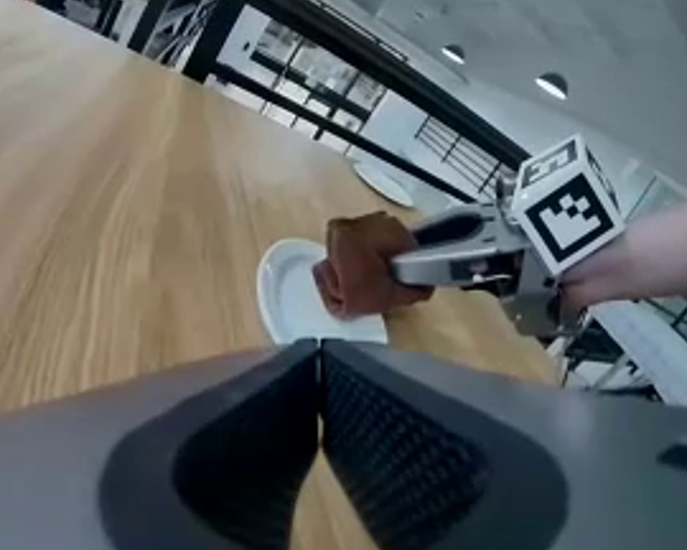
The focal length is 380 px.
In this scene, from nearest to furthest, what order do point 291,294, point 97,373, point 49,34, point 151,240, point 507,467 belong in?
point 507,467, point 97,373, point 151,240, point 291,294, point 49,34

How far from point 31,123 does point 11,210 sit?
13.5 cm

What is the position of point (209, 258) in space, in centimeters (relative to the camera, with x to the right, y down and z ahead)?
(-11.2, -1.1, 31.9)

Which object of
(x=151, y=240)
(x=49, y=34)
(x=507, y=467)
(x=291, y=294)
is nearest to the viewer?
(x=507, y=467)

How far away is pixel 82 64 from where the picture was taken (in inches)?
16.51

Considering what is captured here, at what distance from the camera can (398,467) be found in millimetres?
90

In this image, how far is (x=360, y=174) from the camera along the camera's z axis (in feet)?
2.556

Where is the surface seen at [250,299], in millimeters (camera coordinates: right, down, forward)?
(-74, 21, 314)

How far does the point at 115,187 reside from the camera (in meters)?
0.303

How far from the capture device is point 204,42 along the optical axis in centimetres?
71.1

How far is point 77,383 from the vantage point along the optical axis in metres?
0.182

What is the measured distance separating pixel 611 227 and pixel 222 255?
1.035 ft

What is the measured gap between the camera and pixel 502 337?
1.873ft

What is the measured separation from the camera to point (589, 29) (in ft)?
12.906

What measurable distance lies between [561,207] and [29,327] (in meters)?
0.348

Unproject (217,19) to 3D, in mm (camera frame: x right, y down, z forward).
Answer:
(-280, -549, 684)

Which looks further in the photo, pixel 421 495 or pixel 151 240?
pixel 151 240

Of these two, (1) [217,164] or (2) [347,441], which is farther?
(1) [217,164]

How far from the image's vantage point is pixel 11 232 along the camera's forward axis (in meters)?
0.203

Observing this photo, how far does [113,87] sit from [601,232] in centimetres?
58.3

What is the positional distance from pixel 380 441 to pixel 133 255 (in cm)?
24.1

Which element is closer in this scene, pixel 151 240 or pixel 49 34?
pixel 151 240

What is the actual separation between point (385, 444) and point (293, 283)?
0.888ft
